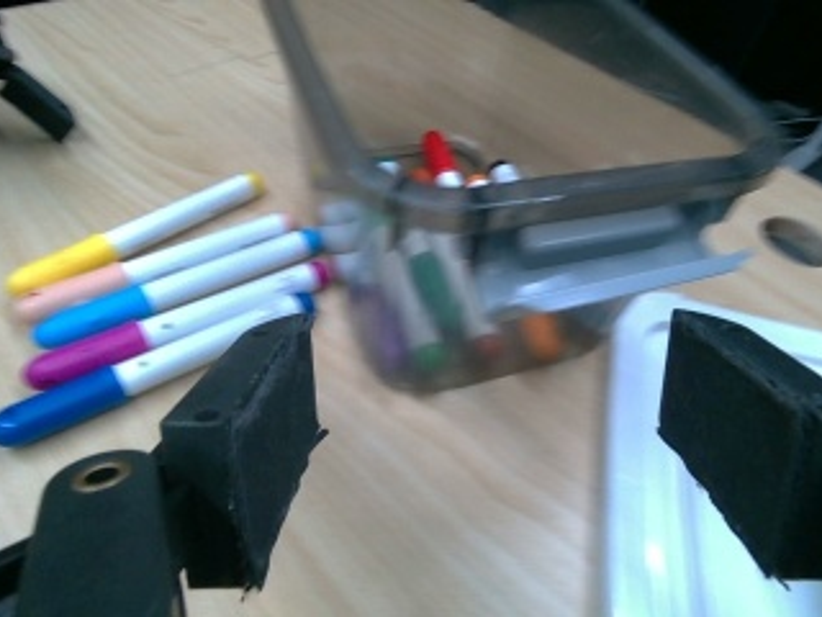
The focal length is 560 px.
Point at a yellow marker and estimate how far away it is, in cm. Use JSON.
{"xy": [114, 245], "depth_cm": 27.3}
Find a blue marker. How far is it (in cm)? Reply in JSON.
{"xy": [137, 302], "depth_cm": 25.2}
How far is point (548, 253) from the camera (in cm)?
17.0
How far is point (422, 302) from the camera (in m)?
0.192
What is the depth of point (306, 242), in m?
0.294
